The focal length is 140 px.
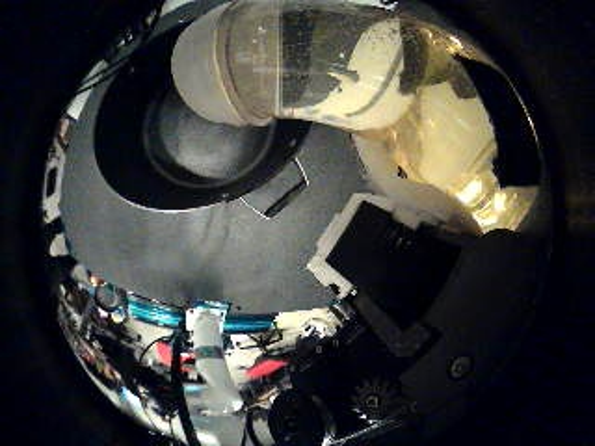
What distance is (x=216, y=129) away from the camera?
0.674 feet

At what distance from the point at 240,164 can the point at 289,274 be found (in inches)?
10.94

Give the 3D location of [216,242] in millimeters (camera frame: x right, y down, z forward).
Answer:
(-159, 46, 262)

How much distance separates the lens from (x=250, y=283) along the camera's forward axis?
0.316 metres

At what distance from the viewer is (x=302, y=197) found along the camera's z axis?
313mm

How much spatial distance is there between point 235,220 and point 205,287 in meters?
0.176

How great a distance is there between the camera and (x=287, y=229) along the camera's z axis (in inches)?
12.54

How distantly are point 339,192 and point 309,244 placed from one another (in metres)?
0.151

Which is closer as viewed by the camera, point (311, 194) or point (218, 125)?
point (218, 125)

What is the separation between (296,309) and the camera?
406 millimetres

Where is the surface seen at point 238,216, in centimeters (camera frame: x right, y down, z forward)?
(-11.2, -0.6, 26.8)

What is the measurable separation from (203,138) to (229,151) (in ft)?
0.177

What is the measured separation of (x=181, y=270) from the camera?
0.241m

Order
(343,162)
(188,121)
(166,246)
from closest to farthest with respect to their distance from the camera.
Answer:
(188,121)
(166,246)
(343,162)

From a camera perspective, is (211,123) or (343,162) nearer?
(211,123)

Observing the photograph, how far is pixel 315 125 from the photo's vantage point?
275mm

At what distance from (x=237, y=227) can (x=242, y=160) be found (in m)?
0.128

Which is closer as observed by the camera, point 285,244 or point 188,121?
point 188,121

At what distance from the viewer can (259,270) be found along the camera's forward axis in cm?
31.8

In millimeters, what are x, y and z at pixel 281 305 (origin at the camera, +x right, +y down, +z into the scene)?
(-43, 249, 376)

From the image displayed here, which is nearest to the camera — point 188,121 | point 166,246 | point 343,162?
point 188,121

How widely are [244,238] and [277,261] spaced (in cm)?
9.8

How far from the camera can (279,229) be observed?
31.1cm
